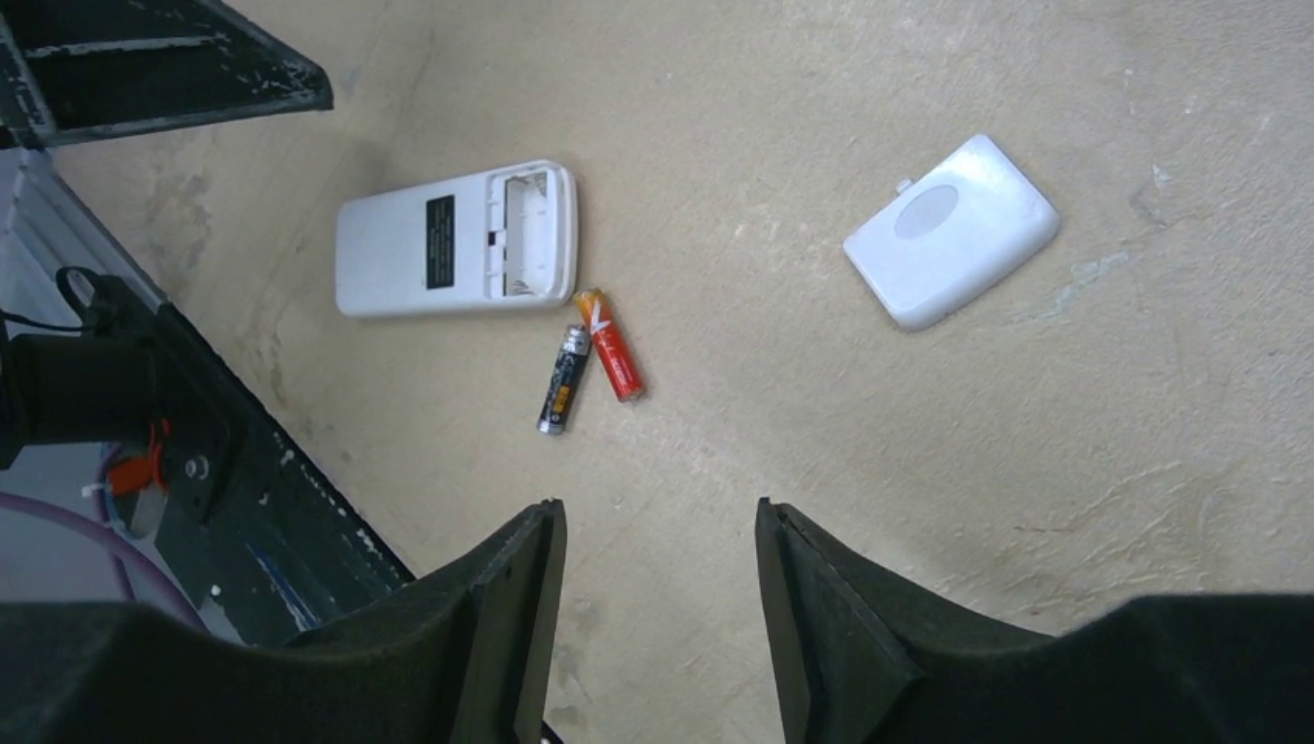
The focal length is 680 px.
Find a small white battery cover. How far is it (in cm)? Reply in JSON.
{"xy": [969, 220], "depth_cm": 18.3}
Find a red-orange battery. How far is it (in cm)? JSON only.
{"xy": [595, 309], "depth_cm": 24.3}
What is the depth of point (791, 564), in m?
0.11
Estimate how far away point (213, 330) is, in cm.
39.7
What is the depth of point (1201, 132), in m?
0.16
